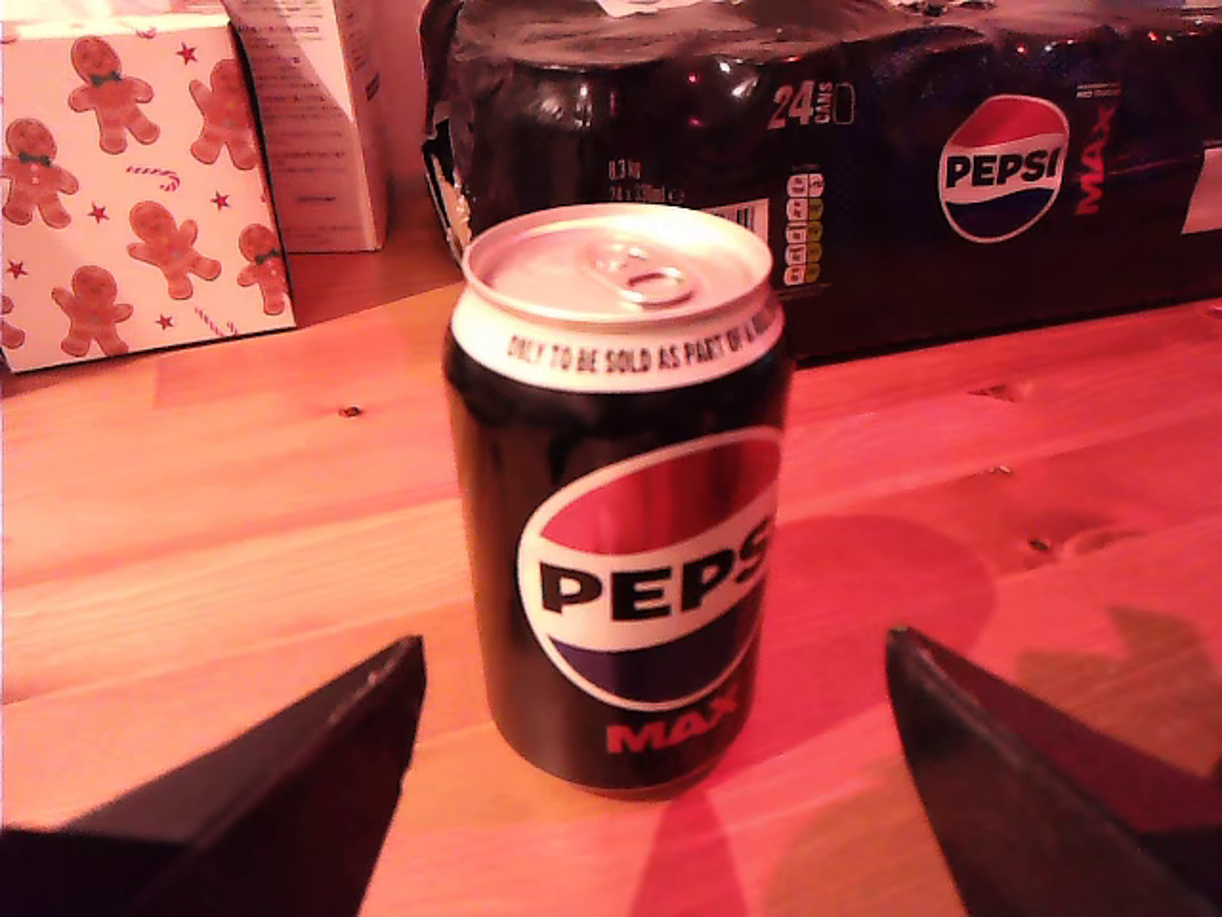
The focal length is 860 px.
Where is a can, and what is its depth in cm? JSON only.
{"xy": [617, 362], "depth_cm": 13.3}
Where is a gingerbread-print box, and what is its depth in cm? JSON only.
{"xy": [142, 237], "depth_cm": 34.3}
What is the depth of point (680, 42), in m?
0.307
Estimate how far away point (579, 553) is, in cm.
14.9
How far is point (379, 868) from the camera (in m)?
0.179
